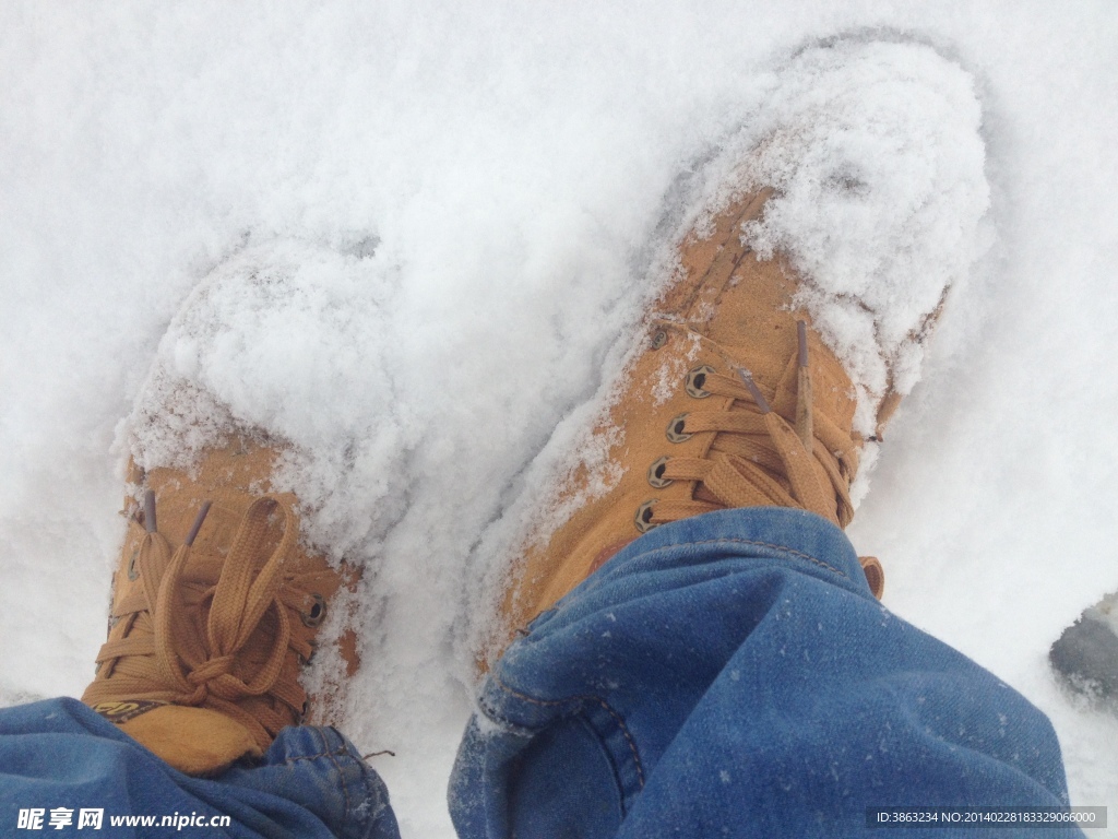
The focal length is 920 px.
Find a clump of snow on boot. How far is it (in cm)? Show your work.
Location: (866, 198)
Edge pixels: (852, 40), (872, 429)
Size in the image = √((872 - 852)² + (429 - 40)²) = 390 px
Physical size ≈ 14.5 cm
Depth = focal length × physical size / size in the image = 920 × 14.5 / 390 = 34.2 cm
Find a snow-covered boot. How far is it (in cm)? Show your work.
Location: (783, 311)
Edge pixels: (487, 656), (952, 65)
Size in the image = √((952 - 487)² + (656 - 65)²) = 752 px
Physical size ≈ 27.7 cm
Depth = focal length × physical size / size in the image = 920 × 27.7 / 752 = 33.9 cm
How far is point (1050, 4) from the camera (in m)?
0.353
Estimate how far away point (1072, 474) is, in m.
0.386
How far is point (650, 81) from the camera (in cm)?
35.1
